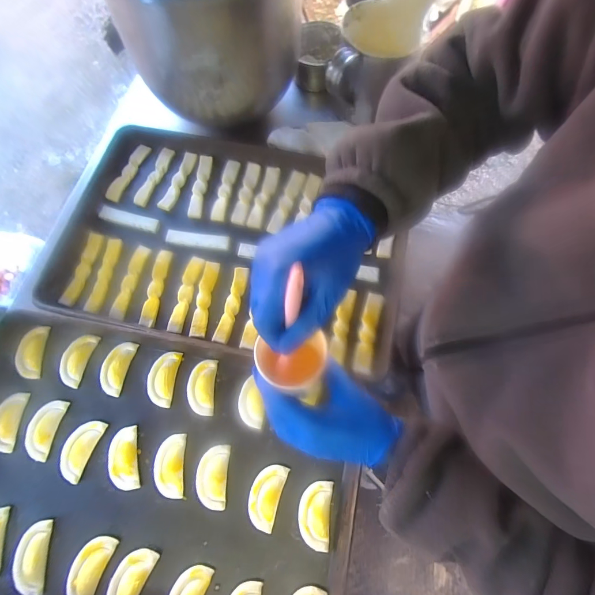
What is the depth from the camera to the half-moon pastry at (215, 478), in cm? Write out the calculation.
Edges: (218, 445), (212, 510)
True size across the view ≈ 9.8 cm
Size in the image = √((218 - 212)² + (510 - 445)²) = 65 px
Focal length ≈ 340 px
Depth = focal length × true size / size in the image = 340 × 9.8 / 65 = 51.3 cm
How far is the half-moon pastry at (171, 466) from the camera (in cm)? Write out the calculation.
Edges: (173, 434), (170, 499)
True size across the view ≈ 9.6 cm
Size in the image = √((173 - 170)² + (499 - 434)²) = 65 px
Depth = focal length × true size / size in the image = 340 × 9.6 / 65 = 50.2 cm
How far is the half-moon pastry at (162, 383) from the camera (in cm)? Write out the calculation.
Edges: (169, 351), (156, 405)
True size across the view ≈ 9.0 cm
Size in the image = √((169 - 156)² + (405 - 351)²) = 56 px
Depth = focal length × true size / size in the image = 340 × 9.0 / 56 = 54.6 cm
